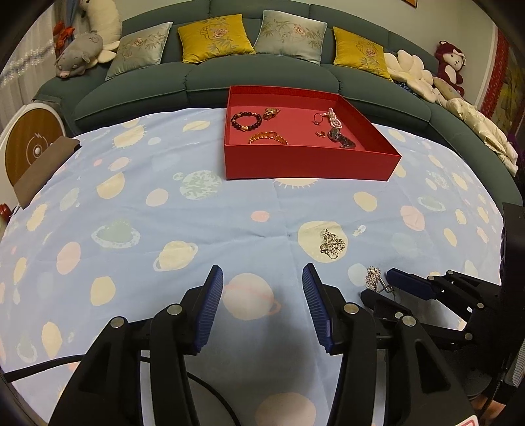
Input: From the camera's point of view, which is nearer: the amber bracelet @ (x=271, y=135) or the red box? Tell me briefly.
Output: The red box, by the look of it.
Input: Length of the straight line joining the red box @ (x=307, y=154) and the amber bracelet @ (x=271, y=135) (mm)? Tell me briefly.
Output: Looks like 114 mm.
